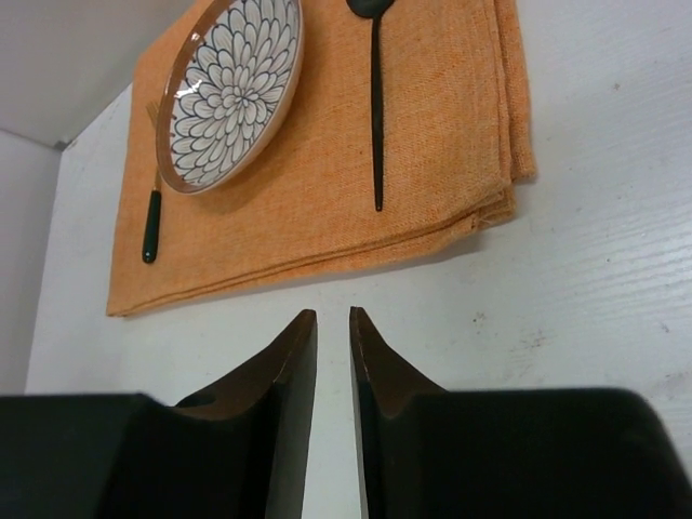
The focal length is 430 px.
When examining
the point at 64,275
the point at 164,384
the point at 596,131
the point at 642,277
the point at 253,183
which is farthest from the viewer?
the point at 64,275

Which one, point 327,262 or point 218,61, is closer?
point 327,262

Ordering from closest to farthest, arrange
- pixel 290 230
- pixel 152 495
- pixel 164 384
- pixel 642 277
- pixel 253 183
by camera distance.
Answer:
1. pixel 152 495
2. pixel 642 277
3. pixel 290 230
4. pixel 253 183
5. pixel 164 384

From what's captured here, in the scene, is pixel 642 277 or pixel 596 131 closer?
pixel 642 277

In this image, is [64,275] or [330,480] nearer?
[330,480]

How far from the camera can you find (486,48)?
23.6cm

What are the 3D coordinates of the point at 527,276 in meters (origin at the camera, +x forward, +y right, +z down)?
(0.220, 0.092, 0.007)

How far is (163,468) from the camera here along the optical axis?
0.119ft

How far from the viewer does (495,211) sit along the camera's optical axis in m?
0.223

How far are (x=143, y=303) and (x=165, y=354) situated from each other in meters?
0.056

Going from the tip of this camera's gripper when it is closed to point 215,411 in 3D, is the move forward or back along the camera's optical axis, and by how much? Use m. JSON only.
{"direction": "back", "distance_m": 0.083}

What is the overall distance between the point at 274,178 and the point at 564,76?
216mm

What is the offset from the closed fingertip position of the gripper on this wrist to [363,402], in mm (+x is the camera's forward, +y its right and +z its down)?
(-78, 8, 4)

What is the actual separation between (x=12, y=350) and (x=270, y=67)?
26.65 inches

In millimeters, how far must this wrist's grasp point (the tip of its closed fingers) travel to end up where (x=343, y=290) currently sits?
144

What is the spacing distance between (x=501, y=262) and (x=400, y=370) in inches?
6.23

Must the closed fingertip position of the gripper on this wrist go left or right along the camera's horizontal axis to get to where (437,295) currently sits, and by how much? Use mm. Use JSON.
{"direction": "right", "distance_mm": 57}

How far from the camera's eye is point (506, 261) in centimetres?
22.8

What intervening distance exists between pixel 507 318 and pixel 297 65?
0.749 feet

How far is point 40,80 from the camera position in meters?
0.649

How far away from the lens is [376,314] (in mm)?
273

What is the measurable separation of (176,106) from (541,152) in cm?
36.4

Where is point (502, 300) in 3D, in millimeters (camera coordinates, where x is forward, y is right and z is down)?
(226, 82, 20)

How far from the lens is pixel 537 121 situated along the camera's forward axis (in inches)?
9.10

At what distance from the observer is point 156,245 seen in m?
0.445

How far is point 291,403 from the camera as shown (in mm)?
83

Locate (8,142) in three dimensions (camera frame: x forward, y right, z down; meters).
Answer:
(0.775, -0.624, -0.221)
